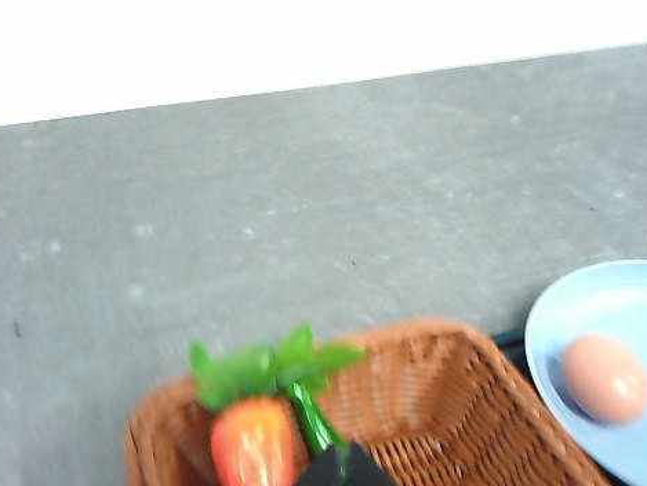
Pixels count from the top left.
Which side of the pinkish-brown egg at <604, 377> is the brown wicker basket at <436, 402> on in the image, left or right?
Left.
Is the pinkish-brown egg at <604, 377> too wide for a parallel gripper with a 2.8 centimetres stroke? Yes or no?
Yes.
